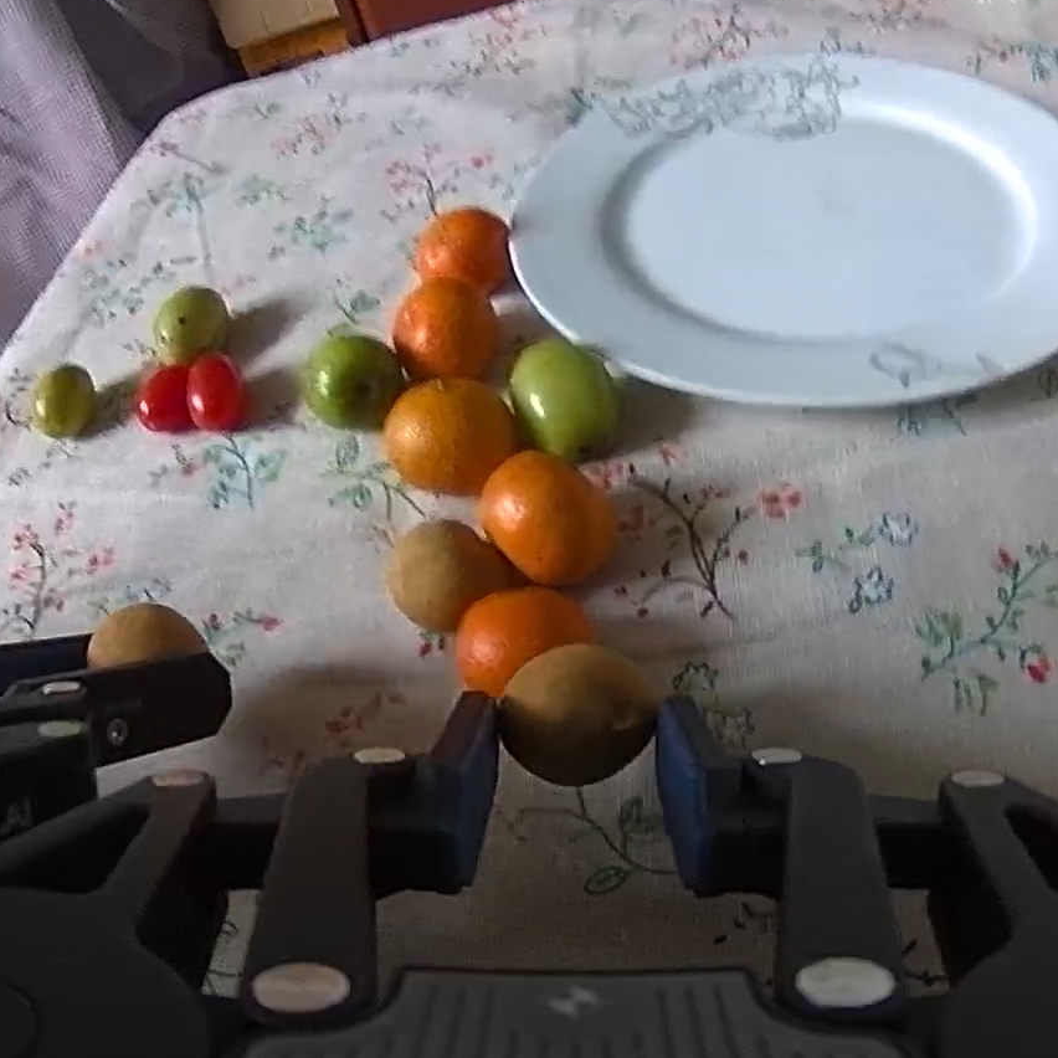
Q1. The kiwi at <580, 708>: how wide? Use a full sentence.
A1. In reality, the kiwi at <580, 708> is 2.3 cm wide.

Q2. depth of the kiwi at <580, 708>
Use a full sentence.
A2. The kiwi at <580, 708> appears at a camera distance of 13.5 cm.

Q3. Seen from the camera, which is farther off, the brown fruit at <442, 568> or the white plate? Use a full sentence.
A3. Comparing how far the brown fruit at <442, 568> and the white plate are from the camera, the farther is the white plate.

